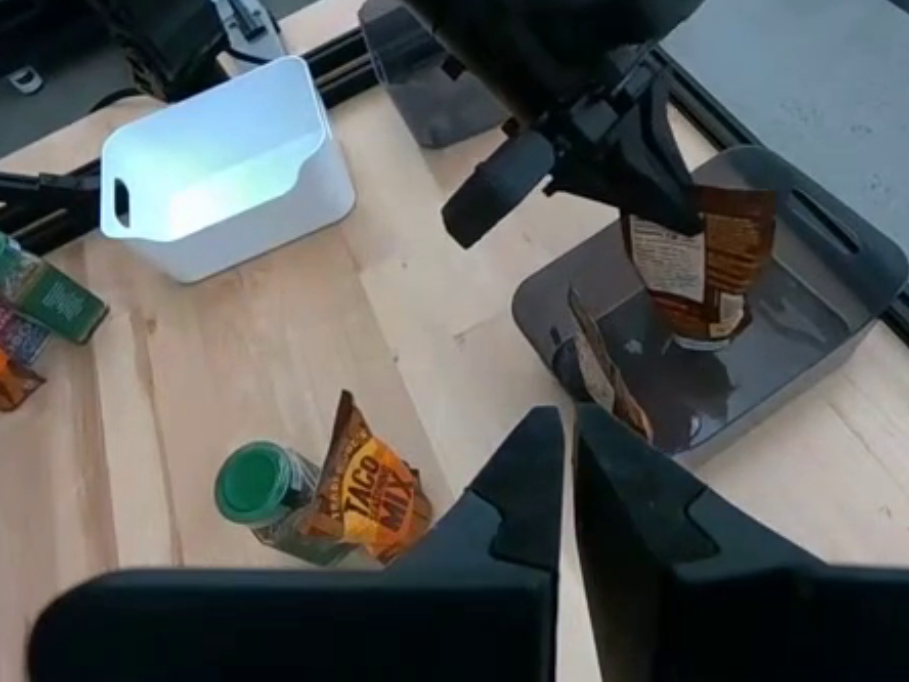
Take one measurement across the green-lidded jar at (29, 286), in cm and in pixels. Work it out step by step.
Physical size ≈ 4.2 cm
Endpoints: (17, 308), (44, 262)
Size in the image = sqrt((44 - 17)^2 + (308 - 262)^2) = 53 px
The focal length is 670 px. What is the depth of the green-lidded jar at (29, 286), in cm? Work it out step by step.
Distance from the camera = focal length * physical size / size in the image = 670 * 4.2 / 53 = 53.1 cm
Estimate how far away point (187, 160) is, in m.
0.62
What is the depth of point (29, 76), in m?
2.38
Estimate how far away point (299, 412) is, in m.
0.49
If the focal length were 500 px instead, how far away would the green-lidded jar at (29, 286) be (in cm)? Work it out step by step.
Distance from the camera = focal length * physical size / size in the image = 500 * 4.2 / 53 = 39.6 cm
